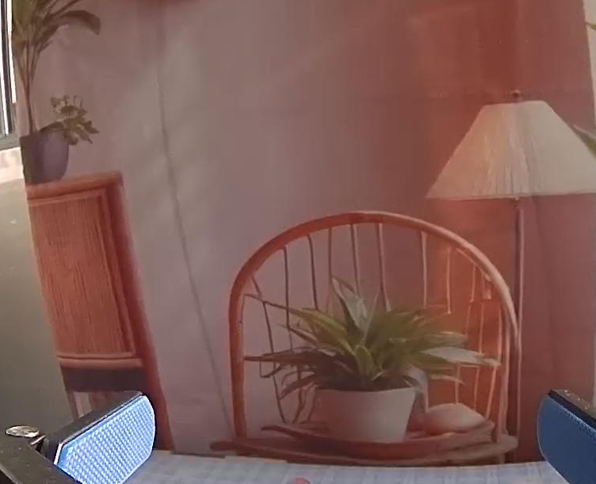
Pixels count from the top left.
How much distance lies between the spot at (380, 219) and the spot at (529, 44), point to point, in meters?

0.304 m

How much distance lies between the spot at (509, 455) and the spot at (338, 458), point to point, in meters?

0.263 m

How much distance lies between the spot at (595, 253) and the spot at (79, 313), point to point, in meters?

0.788 m

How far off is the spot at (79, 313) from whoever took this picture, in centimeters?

92.4 cm

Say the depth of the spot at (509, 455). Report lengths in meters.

0.814 m

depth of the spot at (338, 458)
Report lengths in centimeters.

86.7 cm

